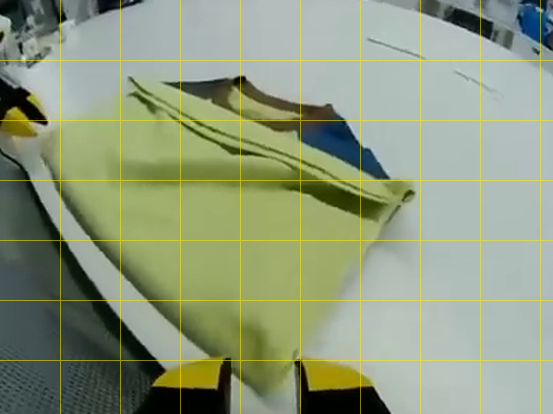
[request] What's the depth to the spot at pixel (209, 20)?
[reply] 63.4 centimetres.
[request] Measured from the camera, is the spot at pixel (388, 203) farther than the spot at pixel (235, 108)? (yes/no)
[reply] No.
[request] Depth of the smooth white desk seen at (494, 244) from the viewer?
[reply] 18.6 centimetres.
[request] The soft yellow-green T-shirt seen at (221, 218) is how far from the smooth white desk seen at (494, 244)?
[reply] 21.0 centimetres.
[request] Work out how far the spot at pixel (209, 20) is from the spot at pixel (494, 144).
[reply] 68.2 centimetres.
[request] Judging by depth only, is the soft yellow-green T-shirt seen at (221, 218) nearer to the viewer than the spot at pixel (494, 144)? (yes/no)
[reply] Yes.
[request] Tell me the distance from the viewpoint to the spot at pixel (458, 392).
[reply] 12.0 centimetres.
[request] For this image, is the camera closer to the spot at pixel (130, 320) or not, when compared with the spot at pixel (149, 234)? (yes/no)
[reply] Yes.
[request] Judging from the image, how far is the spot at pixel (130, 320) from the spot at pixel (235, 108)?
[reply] 22.9 centimetres.
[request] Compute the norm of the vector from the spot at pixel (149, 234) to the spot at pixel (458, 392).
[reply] 22.2 centimetres.
